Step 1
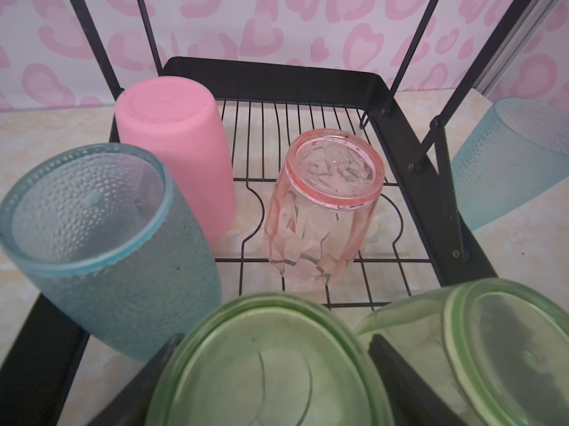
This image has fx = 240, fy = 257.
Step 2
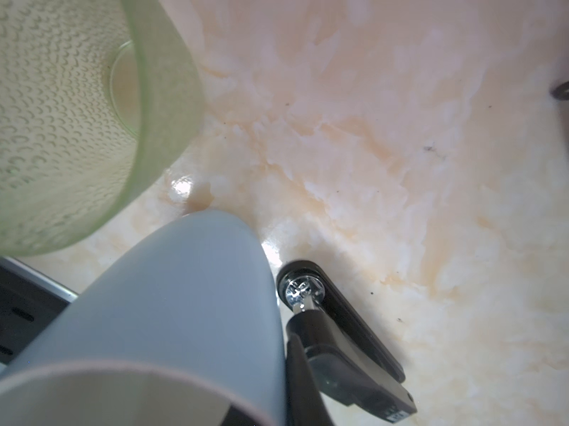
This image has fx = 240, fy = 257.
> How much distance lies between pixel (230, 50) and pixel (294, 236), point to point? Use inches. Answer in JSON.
{"estimate_in": 4.4}
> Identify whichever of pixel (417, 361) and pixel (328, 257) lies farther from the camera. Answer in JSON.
{"estimate": "pixel (417, 361)"}
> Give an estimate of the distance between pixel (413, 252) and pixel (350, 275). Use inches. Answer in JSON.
{"estimate_in": 1.9}
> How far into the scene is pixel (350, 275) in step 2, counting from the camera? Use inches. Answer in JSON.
{"estimate_in": 7.2}
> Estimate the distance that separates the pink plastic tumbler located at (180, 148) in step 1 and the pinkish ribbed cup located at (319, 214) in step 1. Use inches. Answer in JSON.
{"estimate_in": 3.5}
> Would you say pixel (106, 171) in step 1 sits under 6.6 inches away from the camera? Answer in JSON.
{"estimate": true}
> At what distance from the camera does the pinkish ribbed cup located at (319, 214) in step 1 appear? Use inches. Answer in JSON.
{"estimate_in": 5.5}
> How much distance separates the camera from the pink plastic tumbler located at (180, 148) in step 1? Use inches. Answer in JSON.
{"estimate_in": 5.4}
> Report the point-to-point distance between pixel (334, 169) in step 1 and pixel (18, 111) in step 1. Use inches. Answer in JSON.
{"estimate_in": 19.1}
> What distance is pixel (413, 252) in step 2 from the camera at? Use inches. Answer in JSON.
{"estimate_in": 7.1}
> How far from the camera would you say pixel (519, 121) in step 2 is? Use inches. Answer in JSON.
{"estimate_in": 6.0}
